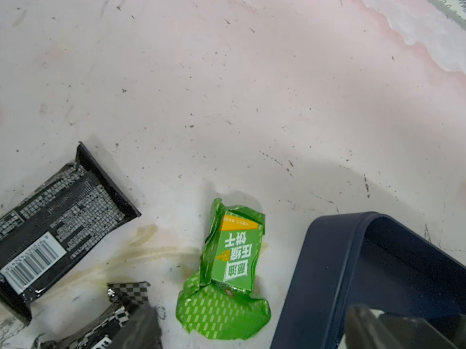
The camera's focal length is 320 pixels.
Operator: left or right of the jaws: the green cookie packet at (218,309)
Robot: For the green cookie packet at (218,309), it's left.
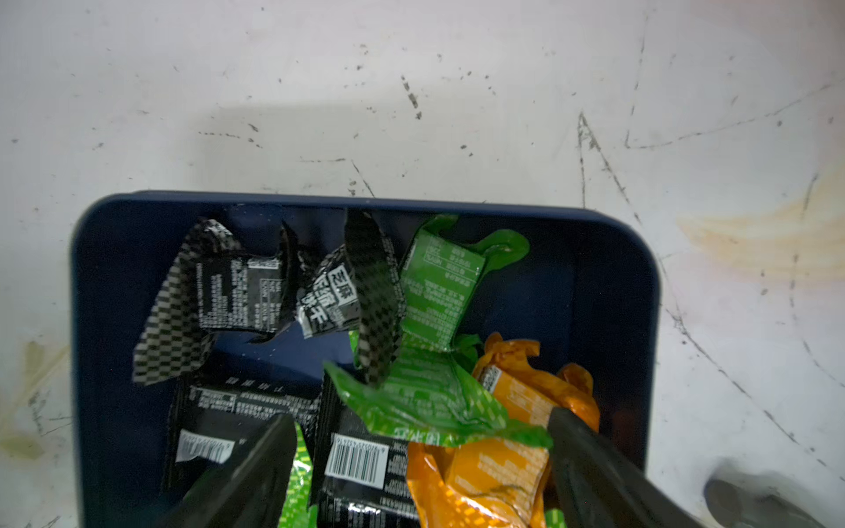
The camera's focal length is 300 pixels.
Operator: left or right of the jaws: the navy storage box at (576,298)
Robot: For the navy storage box at (576,298), it's right.
